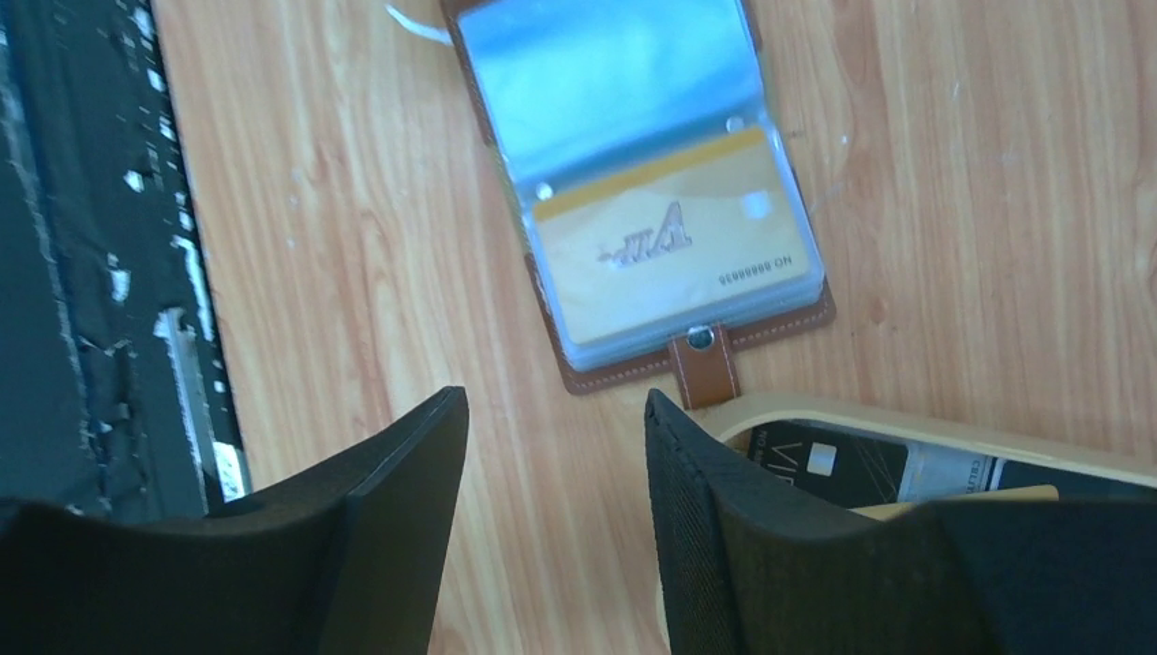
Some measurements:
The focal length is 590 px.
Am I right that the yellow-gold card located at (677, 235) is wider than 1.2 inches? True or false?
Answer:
True
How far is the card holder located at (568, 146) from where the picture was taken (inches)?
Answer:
From the viewpoint of this photo, the card holder located at (568, 146) is 8.3 inches away.
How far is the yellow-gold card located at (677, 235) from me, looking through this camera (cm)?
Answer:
Looking through the camera, the yellow-gold card located at (677, 235) is about 20.4 centimeters away.
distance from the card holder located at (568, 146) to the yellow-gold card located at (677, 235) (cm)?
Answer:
The segment joining the card holder located at (568, 146) and the yellow-gold card located at (677, 235) has a length of 5.0 centimeters.
